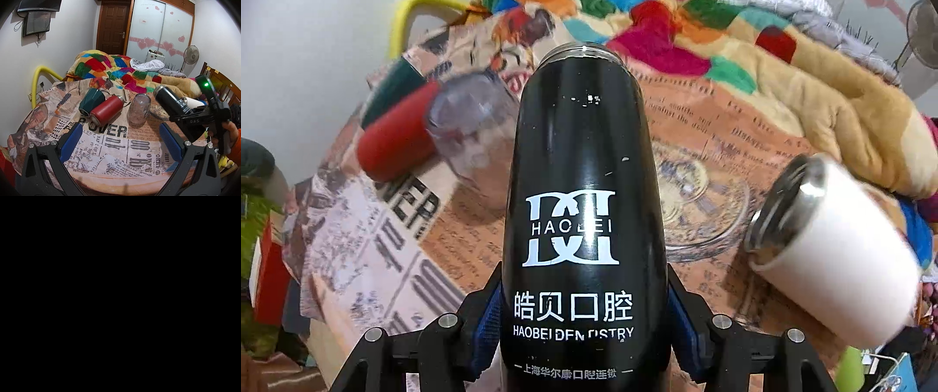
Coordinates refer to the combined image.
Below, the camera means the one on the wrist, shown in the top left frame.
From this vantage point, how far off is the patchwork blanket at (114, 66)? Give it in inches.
It's about 35.3 in away.
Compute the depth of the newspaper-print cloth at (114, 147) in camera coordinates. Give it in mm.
Approximately 230 mm.
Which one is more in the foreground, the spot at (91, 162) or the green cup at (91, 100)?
The spot at (91, 162) is nearer.
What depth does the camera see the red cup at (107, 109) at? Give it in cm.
Maybe 27.4 cm.
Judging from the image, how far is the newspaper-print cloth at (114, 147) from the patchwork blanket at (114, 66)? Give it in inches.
Around 31.7 in, point to point.
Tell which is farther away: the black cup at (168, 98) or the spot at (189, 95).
I'd go with the spot at (189, 95).
